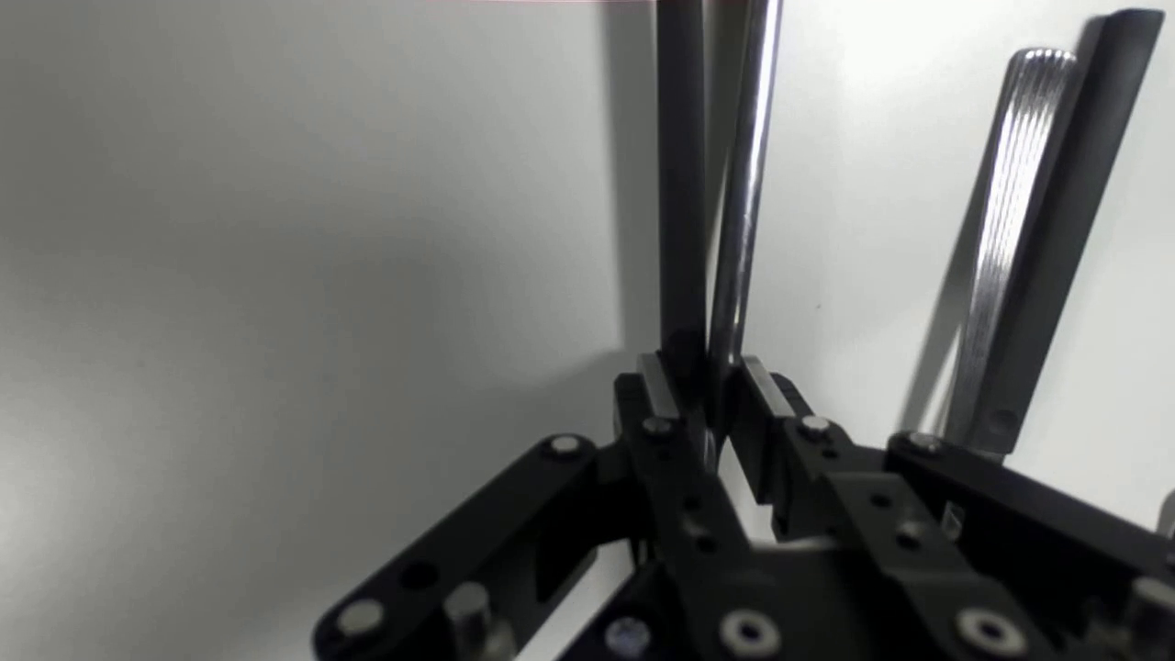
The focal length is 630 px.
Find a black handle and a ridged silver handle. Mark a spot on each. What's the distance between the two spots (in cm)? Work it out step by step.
Black handle: pixel (682, 184), depth ≈ 15.4 cm
Ridged silver handle: pixel (996, 211), depth ≈ 16.3 cm
Difference across the image ≈ 8.3 cm
Depth difference = 16.3 - 15.4 = 0.9 cm
Distance = sqrt(difference across the image^2 + depth difference^2) = sqrt(8.3^2 + 0.9^2) = 8.3 cm
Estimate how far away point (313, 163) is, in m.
0.157
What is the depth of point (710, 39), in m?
0.151
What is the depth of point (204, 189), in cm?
15.9
